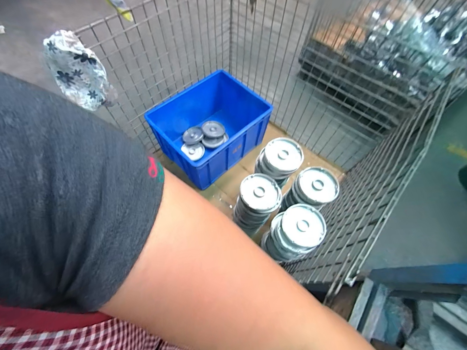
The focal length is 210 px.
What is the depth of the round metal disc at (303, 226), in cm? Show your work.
Edge pixels: (281, 226), (326, 226)
True size ≈ 15.1 cm
Apparent size = 326 − 281 = 45 px
Distance from the camera = focal length × true size ÷ apparent size = 210 × 15.1 ÷ 45 = 70.5 cm
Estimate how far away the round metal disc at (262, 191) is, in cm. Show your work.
Edge pixels: (238, 194), (282, 194)
True size ≈ 15.6 cm
Apparent size = 282 − 238 = 44 px
Distance from the camera = focal length × true size ÷ apparent size = 210 × 15.6 ÷ 44 = 74.5 cm
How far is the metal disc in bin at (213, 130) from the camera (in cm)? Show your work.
Edge pixels: (201, 129), (225, 129)
True size ≈ 14.6 cm
Apparent size = 225 − 201 = 24 px
Distance from the camera = focal length × true size ÷ apparent size = 210 × 14.6 ÷ 24 = 127.8 cm
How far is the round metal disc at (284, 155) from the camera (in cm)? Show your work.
Edge pixels: (264, 155), (303, 155)
True size ≈ 14.9 cm
Apparent size = 303 − 264 = 39 px
Distance from the camera = focal length × true size ÷ apparent size = 210 × 14.9 ÷ 39 = 80.2 cm
